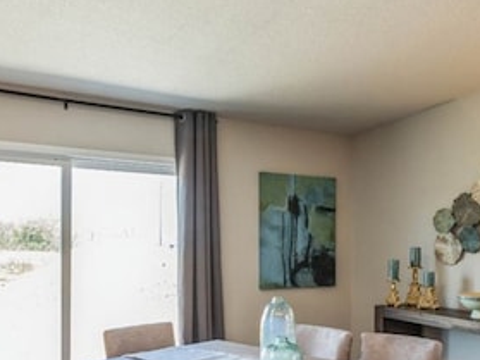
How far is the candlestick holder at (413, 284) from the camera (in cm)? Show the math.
Edges: (417, 266), (410, 306)
Actual size ≈ 29.8 cm
Size in pixels = sqrt((417 - 410)^2 + (306 - 266)^2) = 41 px
Focal length ≈ 500 px
Depth = focal length * actual size / size in pixels = 500 * 29.8 / 41 = 363.4 cm
